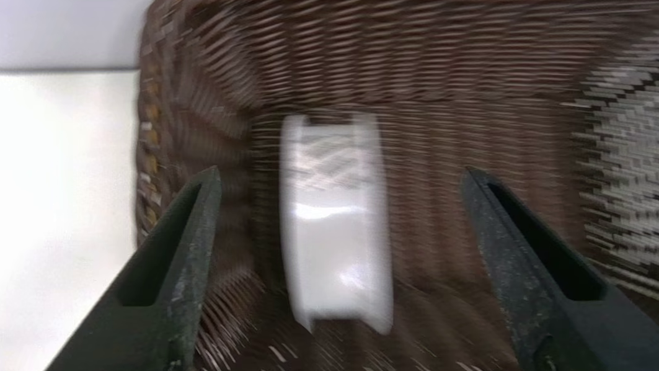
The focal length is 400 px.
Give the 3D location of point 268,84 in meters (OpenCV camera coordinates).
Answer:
(-0.041, -0.067, 0.264)

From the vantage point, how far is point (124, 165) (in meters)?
0.274

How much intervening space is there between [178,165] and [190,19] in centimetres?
7.0

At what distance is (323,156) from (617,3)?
0.561 feet

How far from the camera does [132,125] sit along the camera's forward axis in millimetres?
279

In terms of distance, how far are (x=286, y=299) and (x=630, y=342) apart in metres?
0.210

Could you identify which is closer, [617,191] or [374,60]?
[374,60]

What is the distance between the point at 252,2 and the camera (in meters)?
0.190

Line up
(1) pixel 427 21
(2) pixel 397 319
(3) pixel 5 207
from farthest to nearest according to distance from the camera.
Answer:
(3) pixel 5 207 > (2) pixel 397 319 > (1) pixel 427 21

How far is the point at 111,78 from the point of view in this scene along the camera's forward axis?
0.284 m

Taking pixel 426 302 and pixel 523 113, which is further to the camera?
pixel 523 113

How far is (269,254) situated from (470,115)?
0.570 ft

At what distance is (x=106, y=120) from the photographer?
0.914ft

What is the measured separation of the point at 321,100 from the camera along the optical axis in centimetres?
28.5

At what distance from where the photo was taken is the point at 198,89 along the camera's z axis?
0.699 ft

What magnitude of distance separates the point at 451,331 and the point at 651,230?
142 mm

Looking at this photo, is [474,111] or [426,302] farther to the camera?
[474,111]

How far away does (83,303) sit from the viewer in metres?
0.259

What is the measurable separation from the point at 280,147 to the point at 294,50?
7.5 cm

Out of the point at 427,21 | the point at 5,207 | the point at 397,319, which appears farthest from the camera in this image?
the point at 5,207

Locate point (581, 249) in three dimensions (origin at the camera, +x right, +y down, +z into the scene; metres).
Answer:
(0.172, 0.044, 0.281)

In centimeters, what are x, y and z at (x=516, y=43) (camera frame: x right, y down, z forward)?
(10.7, -8.2, 23.8)

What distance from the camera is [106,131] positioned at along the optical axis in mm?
277
